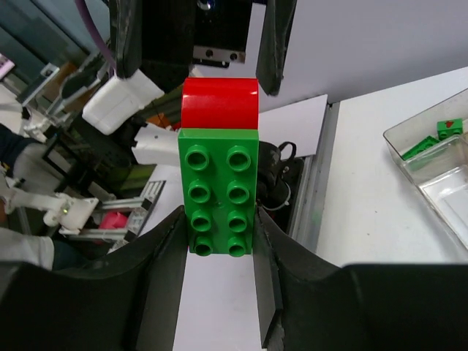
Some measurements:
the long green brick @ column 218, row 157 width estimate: 1.2 in
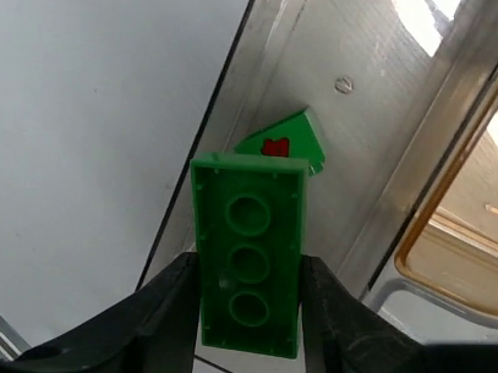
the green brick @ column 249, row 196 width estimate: 1.2 in
